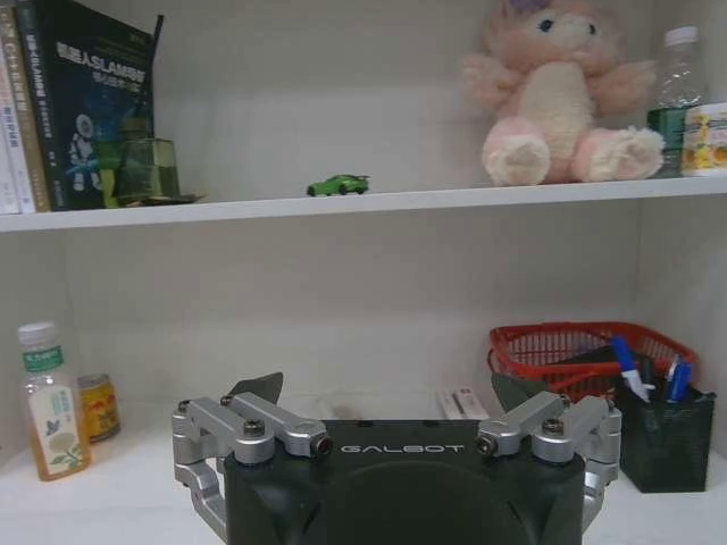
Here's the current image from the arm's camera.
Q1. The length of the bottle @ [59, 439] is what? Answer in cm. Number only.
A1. 20.5

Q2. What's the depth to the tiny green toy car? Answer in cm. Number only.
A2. 52.6

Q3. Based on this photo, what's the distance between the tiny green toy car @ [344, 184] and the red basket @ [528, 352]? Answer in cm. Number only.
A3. 43.7

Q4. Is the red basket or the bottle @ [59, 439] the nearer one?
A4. bottle

